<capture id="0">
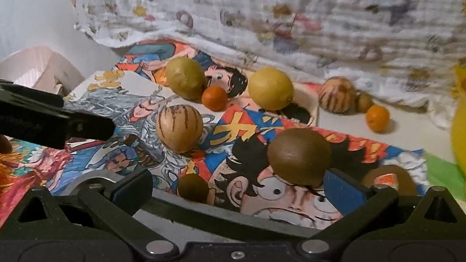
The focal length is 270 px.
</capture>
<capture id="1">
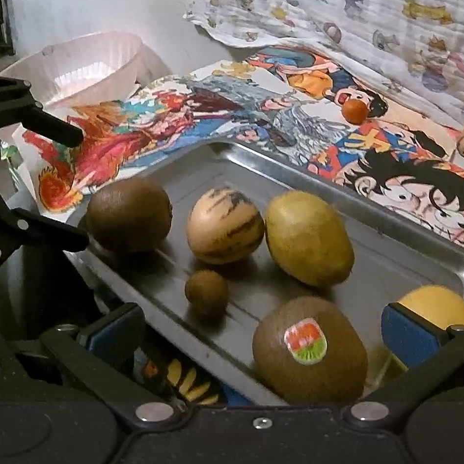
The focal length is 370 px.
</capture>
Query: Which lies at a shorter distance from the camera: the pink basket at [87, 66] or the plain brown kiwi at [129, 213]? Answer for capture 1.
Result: The plain brown kiwi.
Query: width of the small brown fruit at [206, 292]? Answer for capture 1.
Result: 28 millimeters.
